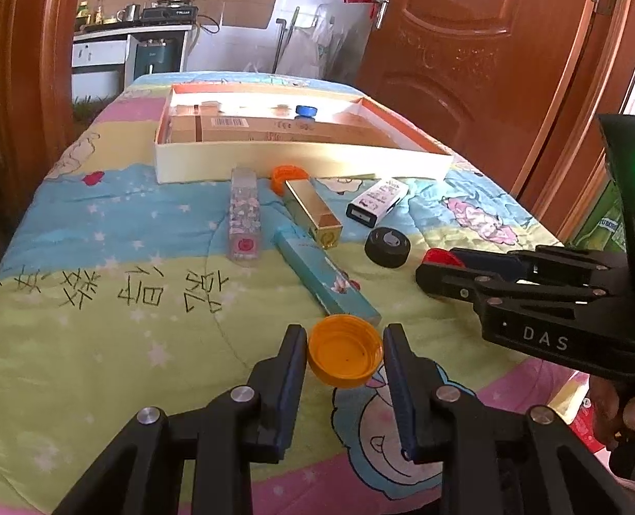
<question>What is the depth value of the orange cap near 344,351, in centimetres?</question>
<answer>From the viewpoint of this photo, the orange cap near 344,351 is 12 cm away.</answer>
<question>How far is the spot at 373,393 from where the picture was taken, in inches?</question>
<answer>The distance from the camera to the spot at 373,393 is 5 in.</answer>
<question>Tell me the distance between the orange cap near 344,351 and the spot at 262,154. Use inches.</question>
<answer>The spot at 262,154 lies at a distance from the orange cap near 344,351 of about 7 in.</answer>
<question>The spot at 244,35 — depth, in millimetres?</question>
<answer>From where the picture was taken, the spot at 244,35 is about 1712 mm away.</answer>
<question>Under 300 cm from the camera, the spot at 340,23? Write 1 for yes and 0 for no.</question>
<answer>1</answer>
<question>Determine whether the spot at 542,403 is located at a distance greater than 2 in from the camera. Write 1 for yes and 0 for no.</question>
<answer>1</answer>
